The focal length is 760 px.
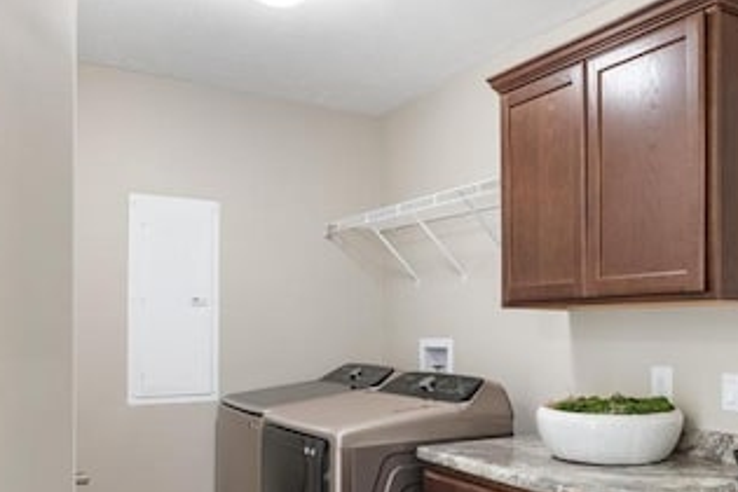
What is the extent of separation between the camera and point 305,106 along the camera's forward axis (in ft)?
13.3

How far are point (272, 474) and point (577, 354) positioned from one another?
1223 millimetres

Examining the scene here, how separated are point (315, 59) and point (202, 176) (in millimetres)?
817

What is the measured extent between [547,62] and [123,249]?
2132 mm

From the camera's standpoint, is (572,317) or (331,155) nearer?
(572,317)

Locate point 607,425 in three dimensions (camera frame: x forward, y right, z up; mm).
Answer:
(1983, 657, -492)

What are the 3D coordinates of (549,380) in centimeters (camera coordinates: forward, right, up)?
(281, 69, -51)

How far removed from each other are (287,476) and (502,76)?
62.8 inches

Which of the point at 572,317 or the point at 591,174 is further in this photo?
the point at 572,317

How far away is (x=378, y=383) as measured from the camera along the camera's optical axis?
3.39 metres

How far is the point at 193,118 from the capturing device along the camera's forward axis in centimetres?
381

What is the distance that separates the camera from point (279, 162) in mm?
3968

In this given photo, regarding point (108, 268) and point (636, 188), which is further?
point (108, 268)

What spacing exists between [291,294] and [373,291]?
0.45 m

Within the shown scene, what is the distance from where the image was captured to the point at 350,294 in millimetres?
4044

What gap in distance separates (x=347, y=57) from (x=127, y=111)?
105 centimetres

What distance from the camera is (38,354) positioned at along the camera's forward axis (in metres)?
1.56

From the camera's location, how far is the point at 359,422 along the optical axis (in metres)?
2.51

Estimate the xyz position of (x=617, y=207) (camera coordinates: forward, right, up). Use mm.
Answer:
(2100, 707, 111)

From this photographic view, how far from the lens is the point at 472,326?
130 inches

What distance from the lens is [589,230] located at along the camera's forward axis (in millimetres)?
2191

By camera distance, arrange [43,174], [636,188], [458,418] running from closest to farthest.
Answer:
[43,174] < [636,188] < [458,418]

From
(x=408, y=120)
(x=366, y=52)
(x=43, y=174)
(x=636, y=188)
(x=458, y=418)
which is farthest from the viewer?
(x=408, y=120)
